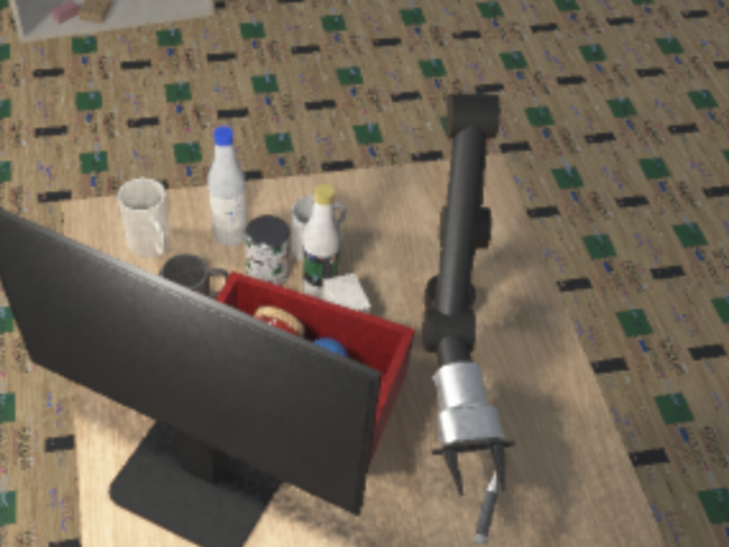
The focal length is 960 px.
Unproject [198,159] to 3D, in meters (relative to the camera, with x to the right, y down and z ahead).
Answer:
(-0.494, -0.333, 2.889)

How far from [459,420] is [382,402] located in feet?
0.372

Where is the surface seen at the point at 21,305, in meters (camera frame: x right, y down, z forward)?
(-0.441, 0.041, 1.225)

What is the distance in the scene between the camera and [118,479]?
1.376m

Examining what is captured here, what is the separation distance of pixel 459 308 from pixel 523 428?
9.09 inches

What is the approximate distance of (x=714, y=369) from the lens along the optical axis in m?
2.513

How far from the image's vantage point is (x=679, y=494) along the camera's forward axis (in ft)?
7.429

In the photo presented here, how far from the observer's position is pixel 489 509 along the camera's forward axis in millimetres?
1277

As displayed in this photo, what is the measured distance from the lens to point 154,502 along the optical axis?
53.39 inches

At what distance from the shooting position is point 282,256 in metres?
1.590

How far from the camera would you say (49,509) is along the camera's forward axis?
6.966 feet

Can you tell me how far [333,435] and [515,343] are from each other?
581mm

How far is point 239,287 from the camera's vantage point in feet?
4.949

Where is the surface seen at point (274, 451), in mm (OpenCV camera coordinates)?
(-113, 223, 1193)

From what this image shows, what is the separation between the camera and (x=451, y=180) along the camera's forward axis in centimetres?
145.1

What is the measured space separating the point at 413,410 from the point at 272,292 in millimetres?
286
